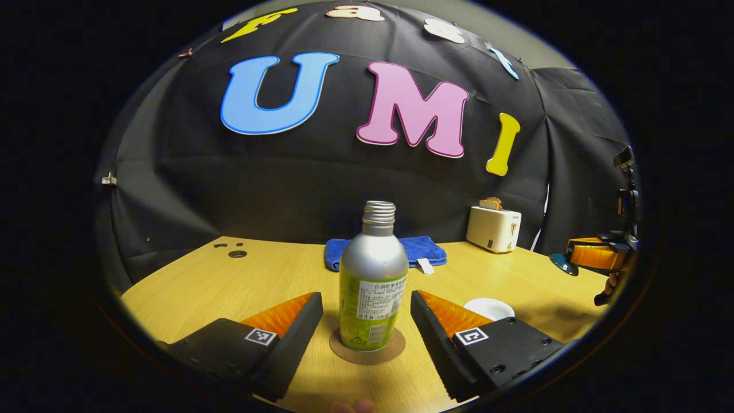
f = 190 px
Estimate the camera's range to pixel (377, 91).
44.2cm
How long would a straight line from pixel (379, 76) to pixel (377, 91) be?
7.0cm
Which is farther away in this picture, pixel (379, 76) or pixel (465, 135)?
pixel (465, 135)
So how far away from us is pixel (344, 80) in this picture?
41.8cm
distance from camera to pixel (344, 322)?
16.3cm
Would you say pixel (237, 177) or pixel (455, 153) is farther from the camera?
pixel (455, 153)
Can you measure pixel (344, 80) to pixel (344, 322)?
63.3cm
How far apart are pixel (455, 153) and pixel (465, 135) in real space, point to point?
10.1cm
